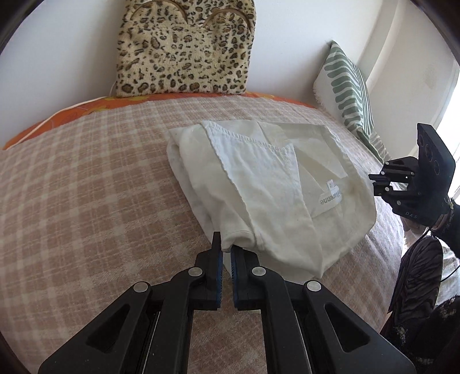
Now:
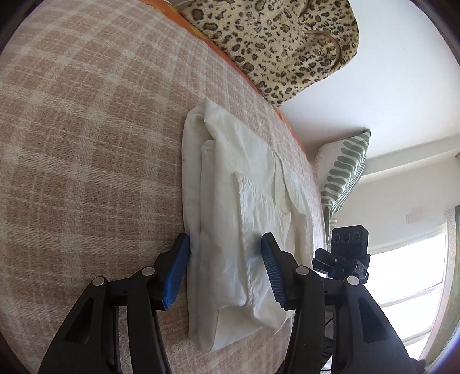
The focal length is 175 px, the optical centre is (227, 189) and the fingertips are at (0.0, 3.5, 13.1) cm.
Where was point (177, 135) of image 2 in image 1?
[166, 174]
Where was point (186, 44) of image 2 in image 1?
[136, 115]
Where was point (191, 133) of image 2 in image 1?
[172, 158]
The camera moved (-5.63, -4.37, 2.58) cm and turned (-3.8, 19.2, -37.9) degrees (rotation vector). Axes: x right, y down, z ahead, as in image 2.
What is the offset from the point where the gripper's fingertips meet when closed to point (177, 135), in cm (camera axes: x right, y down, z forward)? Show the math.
In image 1: (166, 174)
Lens distortion: small
Corrected for the turn = (166, 174) rotated by (3.8, -19.2, 37.9) degrees = (125, 97)
Disparity in x = 125 − 177 = -52 px
Pixels from centre = 125 − 227 = -102 px
Depth = (focal length × move right − pixels from centre × move ahead) / disparity = (175 × (-5.63) − (-102) × 2.58) / (-52) = (-985.25 − (-263.16)) / (-52) = -722.09 / (-52) = 13.9 cm
Right of the camera ≈ -4.3 cm
Down from the camera ≈ -4.6 cm
From the fingertips = (right, down, depth) − fingertips = (-4.3, -4.6, 13.9) − (0.0, 3.5, 13.1) = (-4.3, -8.1, 0.8) cm
Would the fingertips close on that exact spot? no
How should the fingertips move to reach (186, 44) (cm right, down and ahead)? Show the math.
In image 1: (136, 115)
Lens distortion: too large to triangulate
Depth ≈ 17.3 cm
Right of the camera ≈ -5.6 cm
Down from the camera ≈ -19.9 cm
From the fingertips = (right, down, depth) − fingertips = (-5.6, -19.9, 17.3) − (0.0, 3.5, 13.1) = (-5.6, -23.4, 4.2) cm
Would the fingertips close on that exact spot? no
